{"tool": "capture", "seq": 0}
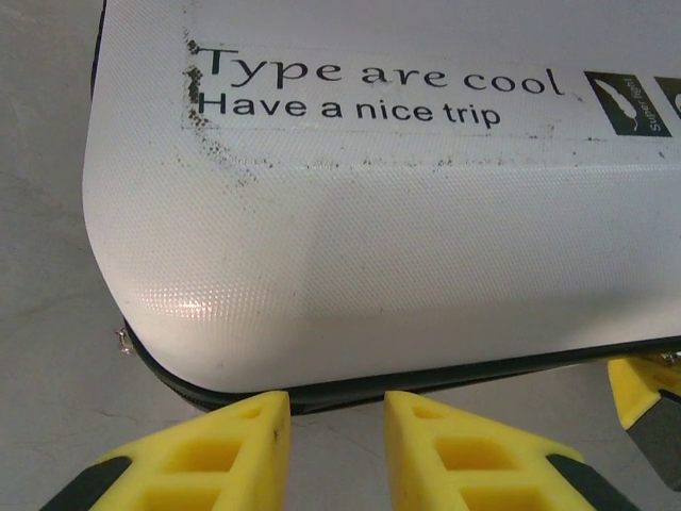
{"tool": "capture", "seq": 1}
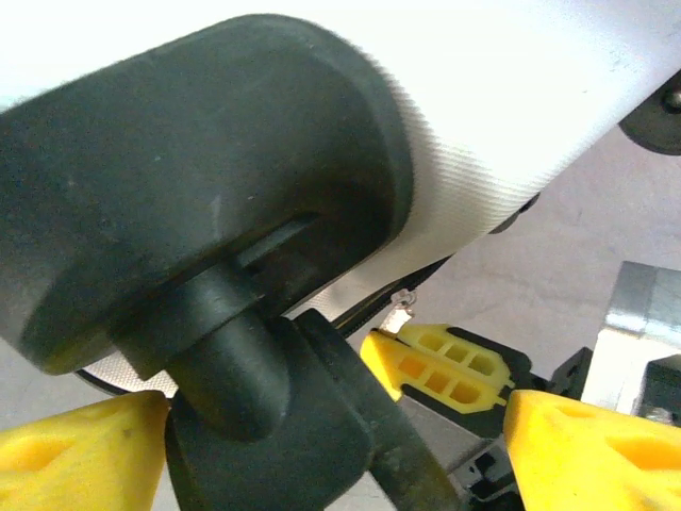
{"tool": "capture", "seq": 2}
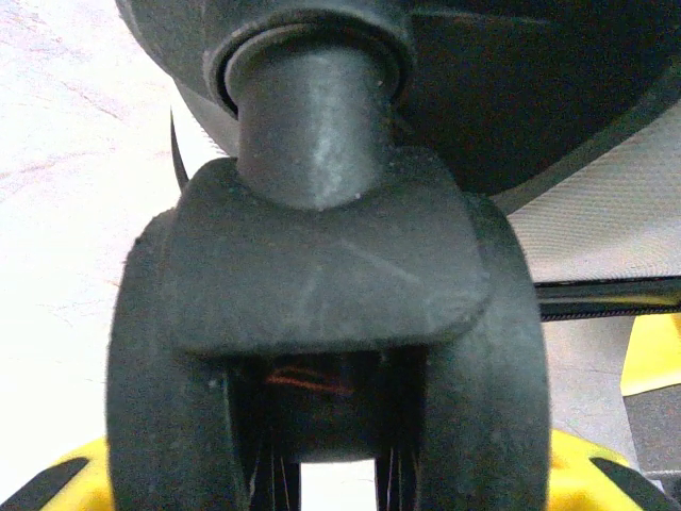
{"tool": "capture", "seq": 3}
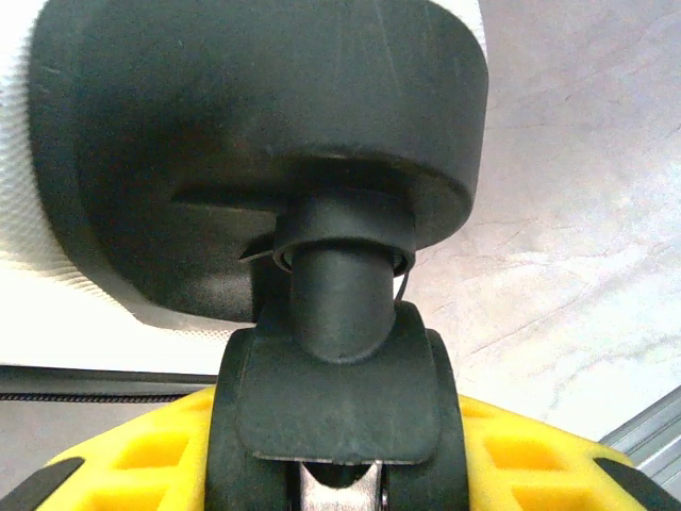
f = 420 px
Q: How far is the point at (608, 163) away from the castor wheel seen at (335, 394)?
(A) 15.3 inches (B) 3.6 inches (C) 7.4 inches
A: A
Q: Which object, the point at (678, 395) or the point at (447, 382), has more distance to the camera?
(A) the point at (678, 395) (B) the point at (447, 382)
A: A
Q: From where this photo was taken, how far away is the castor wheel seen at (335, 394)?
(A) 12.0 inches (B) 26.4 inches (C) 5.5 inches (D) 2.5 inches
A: D
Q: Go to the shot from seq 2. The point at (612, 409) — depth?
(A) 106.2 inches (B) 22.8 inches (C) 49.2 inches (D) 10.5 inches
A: D
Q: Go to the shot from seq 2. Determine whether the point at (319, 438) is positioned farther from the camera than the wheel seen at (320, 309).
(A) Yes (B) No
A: A
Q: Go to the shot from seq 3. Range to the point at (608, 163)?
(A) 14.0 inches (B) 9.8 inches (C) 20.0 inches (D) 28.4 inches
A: A
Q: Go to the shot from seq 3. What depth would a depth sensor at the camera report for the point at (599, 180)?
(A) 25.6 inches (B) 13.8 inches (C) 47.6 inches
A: B
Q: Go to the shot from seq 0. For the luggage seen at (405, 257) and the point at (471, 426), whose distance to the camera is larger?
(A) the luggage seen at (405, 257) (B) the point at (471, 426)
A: A
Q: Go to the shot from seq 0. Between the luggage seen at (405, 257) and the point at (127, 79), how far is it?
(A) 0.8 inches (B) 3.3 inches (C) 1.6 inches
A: B
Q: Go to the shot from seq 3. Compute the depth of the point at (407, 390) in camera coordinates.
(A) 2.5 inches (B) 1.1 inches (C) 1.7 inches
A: A
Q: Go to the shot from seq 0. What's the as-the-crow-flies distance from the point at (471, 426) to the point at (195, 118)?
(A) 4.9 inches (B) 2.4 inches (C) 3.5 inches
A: C
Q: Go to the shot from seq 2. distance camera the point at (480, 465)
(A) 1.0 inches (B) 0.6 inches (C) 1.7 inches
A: C
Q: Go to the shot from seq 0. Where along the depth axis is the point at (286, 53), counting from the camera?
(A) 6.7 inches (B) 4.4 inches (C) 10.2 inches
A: B
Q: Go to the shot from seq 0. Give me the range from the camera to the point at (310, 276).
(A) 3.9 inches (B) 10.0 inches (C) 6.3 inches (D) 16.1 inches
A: A
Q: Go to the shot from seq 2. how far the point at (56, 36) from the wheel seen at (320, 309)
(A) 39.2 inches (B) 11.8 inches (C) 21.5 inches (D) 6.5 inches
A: B
